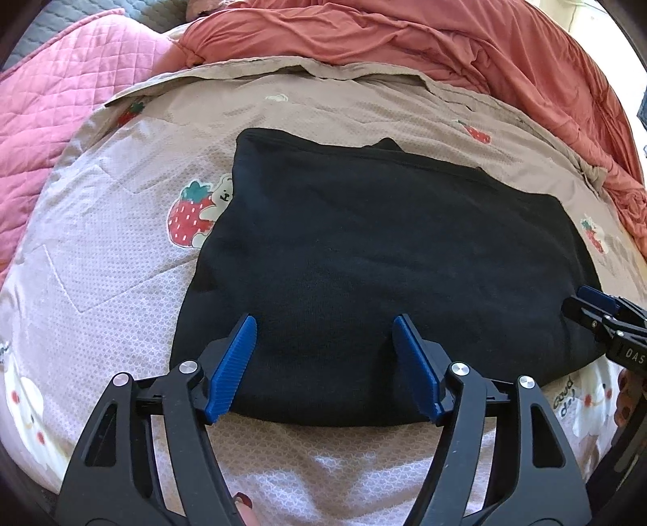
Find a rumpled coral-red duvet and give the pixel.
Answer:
(404,45)

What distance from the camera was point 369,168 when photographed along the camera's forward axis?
7.62 inches

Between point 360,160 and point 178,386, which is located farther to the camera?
point 360,160

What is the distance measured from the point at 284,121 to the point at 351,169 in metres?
0.14

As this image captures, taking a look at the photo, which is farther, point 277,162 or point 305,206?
point 277,162

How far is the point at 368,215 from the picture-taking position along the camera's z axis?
0.17 metres

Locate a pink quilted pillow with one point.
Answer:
[60, 92]

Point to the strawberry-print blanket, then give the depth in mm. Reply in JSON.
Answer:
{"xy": [121, 259], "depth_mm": 160}

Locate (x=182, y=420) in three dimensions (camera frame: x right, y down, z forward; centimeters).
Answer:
(-3.8, 4.3, 4.8)

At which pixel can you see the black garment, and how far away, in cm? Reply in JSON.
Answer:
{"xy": [384, 259], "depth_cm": 14.6}

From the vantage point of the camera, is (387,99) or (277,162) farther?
(387,99)

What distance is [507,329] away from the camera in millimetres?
125

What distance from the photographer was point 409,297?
13.2 centimetres

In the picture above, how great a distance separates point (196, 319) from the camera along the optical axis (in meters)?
0.12

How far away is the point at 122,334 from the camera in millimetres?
126

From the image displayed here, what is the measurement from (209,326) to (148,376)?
6.3cm

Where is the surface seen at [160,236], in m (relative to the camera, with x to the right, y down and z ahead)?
(-0.136, -0.018, 0.176)

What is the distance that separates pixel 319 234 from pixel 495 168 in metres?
0.30

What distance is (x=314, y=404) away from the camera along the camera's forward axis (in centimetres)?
10.1

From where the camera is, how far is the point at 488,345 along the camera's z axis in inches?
4.72

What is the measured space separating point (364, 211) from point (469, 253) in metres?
0.09
